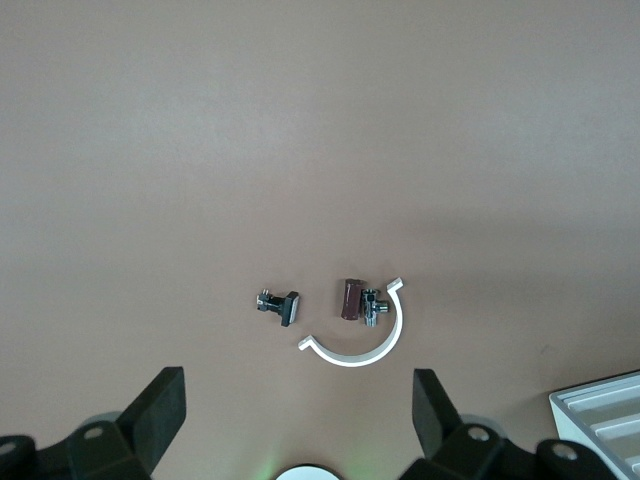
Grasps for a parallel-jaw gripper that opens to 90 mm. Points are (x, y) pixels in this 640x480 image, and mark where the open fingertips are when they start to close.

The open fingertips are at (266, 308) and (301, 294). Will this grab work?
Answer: No

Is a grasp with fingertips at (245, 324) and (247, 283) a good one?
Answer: No

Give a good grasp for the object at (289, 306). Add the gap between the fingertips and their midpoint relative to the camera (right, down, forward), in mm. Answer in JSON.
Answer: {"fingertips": [[284, 331], [288, 281]], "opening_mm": 86, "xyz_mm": [-60, 102, 631]}

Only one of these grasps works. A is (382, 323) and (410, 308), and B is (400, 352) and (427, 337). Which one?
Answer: A

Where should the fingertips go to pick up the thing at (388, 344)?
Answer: [[366, 344], [381, 361]]

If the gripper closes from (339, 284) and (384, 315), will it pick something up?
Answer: Yes

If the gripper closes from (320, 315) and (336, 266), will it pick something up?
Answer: No

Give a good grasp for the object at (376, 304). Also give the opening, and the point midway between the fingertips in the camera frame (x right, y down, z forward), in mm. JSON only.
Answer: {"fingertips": [[359, 325], [364, 277]], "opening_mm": 83, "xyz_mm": [63, 92, 625]}

